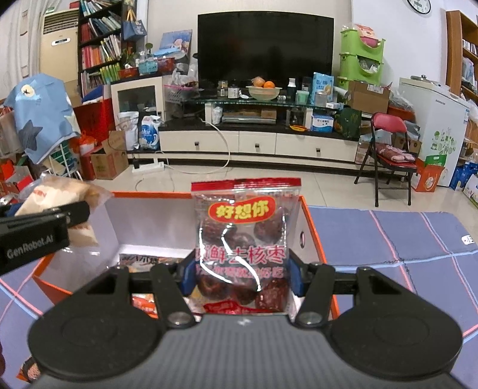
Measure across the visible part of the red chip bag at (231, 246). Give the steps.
Actual size ≈ 5.0 cm
Edge pixels: (196, 248), (288, 244)
Size in the image = √((288 - 196)² + (248 - 244)²) = 92 px
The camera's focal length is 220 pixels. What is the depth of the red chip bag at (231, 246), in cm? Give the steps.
Depth = focal length · actual size / size in the image = 220 · 5.0 / 92 = 12.0 cm
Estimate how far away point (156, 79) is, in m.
1.321
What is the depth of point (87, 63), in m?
1.431
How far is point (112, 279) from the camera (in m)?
0.072
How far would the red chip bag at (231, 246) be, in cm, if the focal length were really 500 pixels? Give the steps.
Depth = focal length · actual size / size in the image = 500 · 5.0 / 92 = 27.2 cm
